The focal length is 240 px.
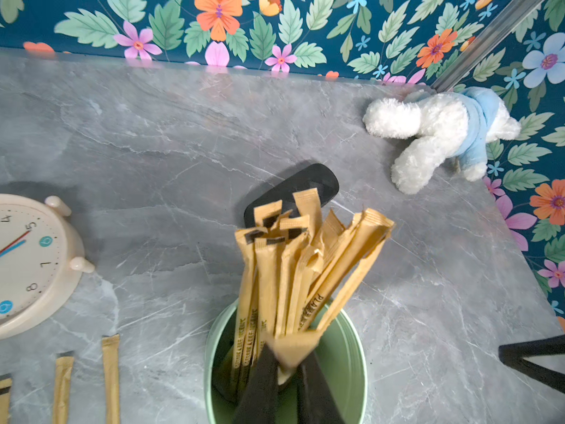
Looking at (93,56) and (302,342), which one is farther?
(93,56)

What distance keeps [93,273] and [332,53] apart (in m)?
0.53

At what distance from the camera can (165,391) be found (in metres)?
0.25

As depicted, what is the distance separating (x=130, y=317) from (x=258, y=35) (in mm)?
442

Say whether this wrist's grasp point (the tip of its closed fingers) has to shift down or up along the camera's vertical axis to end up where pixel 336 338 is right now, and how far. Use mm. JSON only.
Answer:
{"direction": "down", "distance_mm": 41}

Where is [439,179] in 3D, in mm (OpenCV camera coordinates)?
(339, -65, 497)

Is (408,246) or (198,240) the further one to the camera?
(408,246)

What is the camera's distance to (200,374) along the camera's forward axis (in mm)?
259

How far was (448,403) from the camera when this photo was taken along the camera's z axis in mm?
323

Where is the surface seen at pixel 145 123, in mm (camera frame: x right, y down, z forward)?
(-196, -120, 350)

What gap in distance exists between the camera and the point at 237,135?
38.7cm

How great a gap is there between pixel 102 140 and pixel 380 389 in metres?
0.48

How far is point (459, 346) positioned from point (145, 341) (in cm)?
44.2

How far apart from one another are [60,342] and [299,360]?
0.918ft

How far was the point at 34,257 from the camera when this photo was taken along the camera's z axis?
235 mm

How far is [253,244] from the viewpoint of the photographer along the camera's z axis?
0.10 meters

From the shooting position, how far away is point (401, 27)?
473 millimetres

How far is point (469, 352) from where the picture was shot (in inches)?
14.28

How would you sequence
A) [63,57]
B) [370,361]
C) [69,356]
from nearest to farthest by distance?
[69,356] → [370,361] → [63,57]

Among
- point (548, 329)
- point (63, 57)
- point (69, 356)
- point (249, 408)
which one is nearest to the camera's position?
point (249, 408)

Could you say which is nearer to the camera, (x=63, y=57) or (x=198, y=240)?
(x=198, y=240)

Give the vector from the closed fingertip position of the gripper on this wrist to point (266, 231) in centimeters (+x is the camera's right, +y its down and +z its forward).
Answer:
(-1.1, -4.3, 1.1)

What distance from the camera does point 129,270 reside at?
0.908 ft

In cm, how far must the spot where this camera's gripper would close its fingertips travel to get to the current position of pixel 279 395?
7.9

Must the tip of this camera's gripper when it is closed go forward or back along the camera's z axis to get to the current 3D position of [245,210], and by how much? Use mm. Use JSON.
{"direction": "forward", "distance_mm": 226}

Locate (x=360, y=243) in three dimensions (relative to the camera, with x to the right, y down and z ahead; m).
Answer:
(0.037, 0.014, 0.109)

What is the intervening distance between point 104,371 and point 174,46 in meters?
0.43
